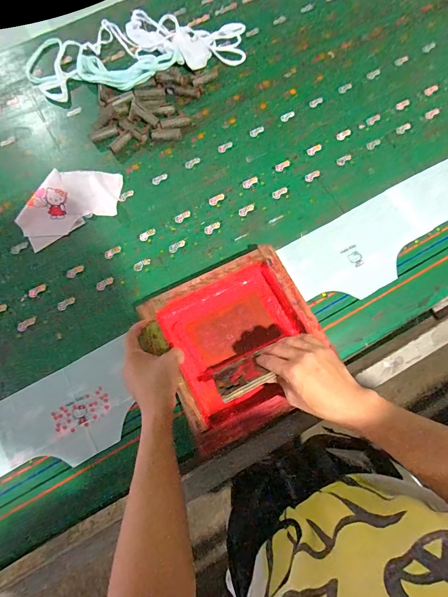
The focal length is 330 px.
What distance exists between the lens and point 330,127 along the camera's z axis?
0.684m

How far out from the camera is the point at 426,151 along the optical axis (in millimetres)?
671

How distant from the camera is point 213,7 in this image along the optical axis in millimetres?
784

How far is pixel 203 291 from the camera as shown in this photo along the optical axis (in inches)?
22.11

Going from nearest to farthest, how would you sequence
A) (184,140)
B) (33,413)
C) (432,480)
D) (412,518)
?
(412,518)
(432,480)
(33,413)
(184,140)

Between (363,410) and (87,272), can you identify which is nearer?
(363,410)

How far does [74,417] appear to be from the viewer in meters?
0.544

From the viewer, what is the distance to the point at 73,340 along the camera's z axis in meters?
0.582

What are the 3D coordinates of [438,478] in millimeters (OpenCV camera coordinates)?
(237, 200, 367)

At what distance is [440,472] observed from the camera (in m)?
0.366

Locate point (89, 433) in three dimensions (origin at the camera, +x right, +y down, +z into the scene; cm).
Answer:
(-21.8, 21.9, 53.6)

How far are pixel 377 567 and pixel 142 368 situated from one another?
0.320 m

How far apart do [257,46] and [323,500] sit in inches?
34.89

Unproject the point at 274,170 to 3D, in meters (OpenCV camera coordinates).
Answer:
(0.102, -0.258, 0.666)

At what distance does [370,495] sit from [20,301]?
62.7cm

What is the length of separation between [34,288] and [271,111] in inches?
23.50

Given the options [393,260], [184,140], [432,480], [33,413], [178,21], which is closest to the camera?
[432,480]

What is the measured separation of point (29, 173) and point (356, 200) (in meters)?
0.664

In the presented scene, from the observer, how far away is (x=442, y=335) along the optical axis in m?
0.567

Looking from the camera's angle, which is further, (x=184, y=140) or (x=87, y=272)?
(x=184, y=140)

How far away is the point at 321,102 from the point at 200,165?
294 mm

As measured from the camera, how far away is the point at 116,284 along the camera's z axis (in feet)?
1.995

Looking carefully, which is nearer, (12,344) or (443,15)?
(12,344)
